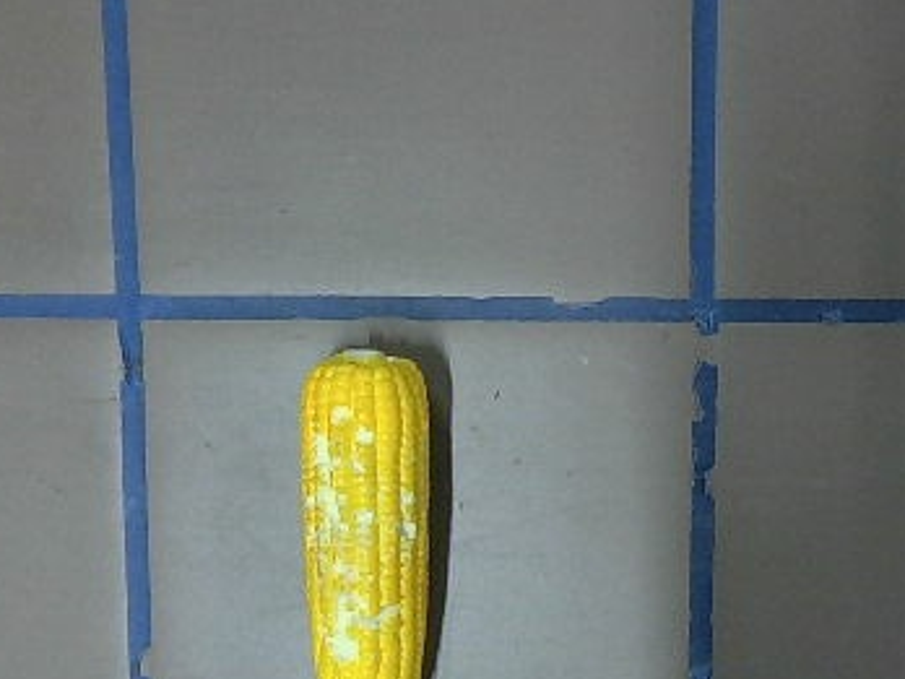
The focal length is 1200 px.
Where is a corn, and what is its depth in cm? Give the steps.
Position in the image: (365, 396)
Edge pixels: (308, 574), (425, 574)
Span in the image = 425 − 308 = 117 px
Actual span ≈ 4.6 cm
Depth = focal length × actual span / span in the image = 1200 × 4.6 / 117 = 47.2 cm
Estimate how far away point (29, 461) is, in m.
0.503
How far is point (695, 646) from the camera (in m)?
0.510
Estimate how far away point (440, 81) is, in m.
0.483
